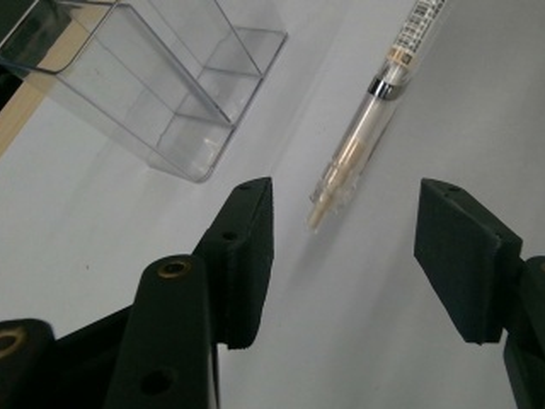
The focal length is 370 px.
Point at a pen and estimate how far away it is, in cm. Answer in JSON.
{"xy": [331, 196], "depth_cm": 13.4}
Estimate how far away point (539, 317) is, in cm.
6.5
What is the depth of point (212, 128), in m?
0.225
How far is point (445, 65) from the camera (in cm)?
21.4
